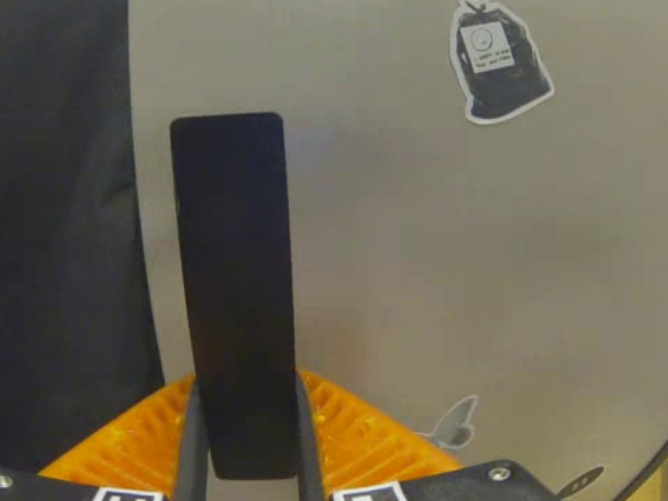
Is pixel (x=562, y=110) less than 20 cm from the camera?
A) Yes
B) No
A

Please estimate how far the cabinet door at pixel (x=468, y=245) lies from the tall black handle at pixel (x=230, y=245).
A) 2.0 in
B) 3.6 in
B

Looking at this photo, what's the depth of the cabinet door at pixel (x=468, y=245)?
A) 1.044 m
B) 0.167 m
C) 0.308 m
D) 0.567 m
B

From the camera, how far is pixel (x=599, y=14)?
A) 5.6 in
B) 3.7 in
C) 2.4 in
A

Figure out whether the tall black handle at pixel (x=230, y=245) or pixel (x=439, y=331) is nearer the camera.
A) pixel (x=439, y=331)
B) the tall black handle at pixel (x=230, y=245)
B

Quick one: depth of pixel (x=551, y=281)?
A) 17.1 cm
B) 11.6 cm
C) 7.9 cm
A

